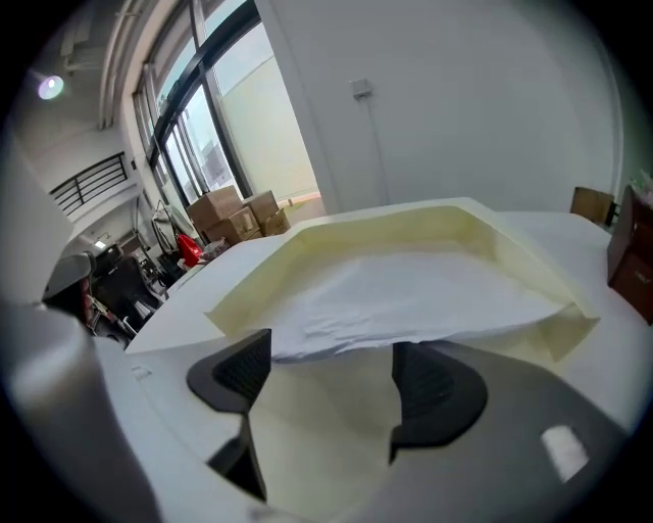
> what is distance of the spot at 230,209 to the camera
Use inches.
32.5 in or so.
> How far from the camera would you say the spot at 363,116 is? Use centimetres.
I'd say 58.3 cm.
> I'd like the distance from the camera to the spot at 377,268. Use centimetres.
It's 19.5 cm away.
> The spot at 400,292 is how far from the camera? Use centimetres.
Around 15.4 cm.
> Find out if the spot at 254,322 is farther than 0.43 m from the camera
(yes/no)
no
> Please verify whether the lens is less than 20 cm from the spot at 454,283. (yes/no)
yes
